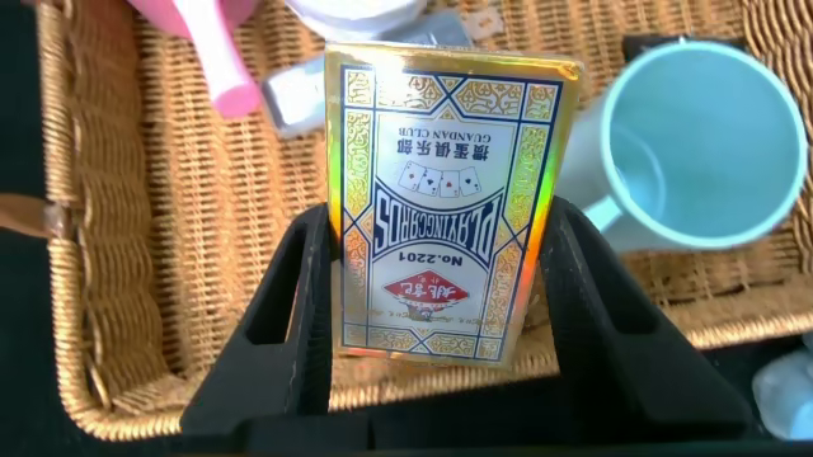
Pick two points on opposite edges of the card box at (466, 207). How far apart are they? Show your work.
Physical size ≈ 5.6 cm
Endpoints: (328, 195), (546, 214)
Apparent size = √((546 − 328)² + (214 − 195)²) = 219 px
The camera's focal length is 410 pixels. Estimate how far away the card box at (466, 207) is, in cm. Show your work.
Depth = focal length × physical size / apparent size = 410 × 5.6 / 219 = 10.5 cm
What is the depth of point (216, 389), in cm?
6.8
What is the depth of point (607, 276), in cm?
9.1
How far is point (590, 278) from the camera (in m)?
0.087
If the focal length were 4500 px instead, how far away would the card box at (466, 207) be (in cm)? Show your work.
Depth = focal length × physical size / apparent size = 4500 × 5.6 / 219 = 115.1 cm
